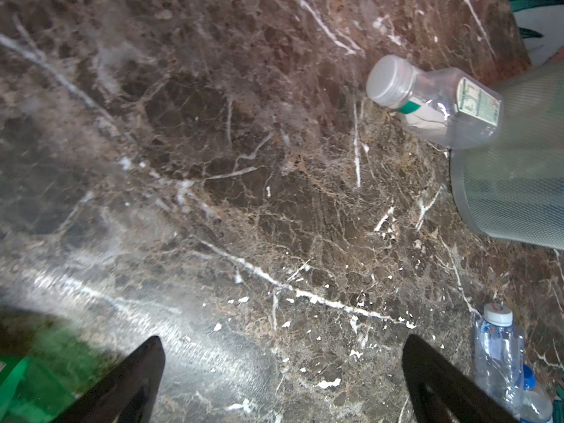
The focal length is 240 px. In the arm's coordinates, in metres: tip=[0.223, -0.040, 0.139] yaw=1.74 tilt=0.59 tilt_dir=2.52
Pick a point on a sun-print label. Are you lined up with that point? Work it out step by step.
Sun-print label: at (477, 103)
Where the gripper would land: (213, 263)
Error right in the image: about 0.260 m
Error up in the image: about 0.144 m
Image right, in the arm's axes = (cos(yaw), sin(yaw)) = (cos(1.74), sin(1.74)) = (-0.168, 0.986)
Image up, in the arm's axes = (-sin(yaw), cos(yaw)) = (-0.986, -0.168)
Move = error right * image right + error up * image up = 0.260 * (-0.168, 0.986) + 0.144 * (-0.986, -0.168) = (-0.186, 0.232) m
Goal = tip + move = (0.223, -0.040) + (-0.186, 0.232) = (0.037, 0.192) m
Distance to move = sqrt((-0.186)^2 + 0.232^2) = 0.297 m
Lined up (within 0.02 m)? 0.297 >= 0.02, so no
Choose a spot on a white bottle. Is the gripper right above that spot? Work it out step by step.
White bottle: at (448, 109)
Where the gripper would land: (213, 263)
Error right in the image: about 0.221 m
Error up in the image: about 0.135 m
Image right, in the arm's axes = (cos(yaw), sin(yaw)) = (cos(1.74), sin(1.74)) = (-0.168, 0.986)
Image up, in the arm's axes = (-sin(yaw), cos(yaw)) = (-0.986, -0.168)
Move = error right * image right + error up * image up = 0.221 * (-0.168, 0.986) + 0.135 * (-0.986, -0.168) = (-0.170, 0.195) m
Goal = tip + move = (0.223, -0.040) + (-0.170, 0.195) = (0.053, 0.155) m
Distance to move = sqrt((-0.170)^2 + 0.195^2) = 0.259 m
Lined up (within 0.02 m)? 0.259 >= 0.02, so no
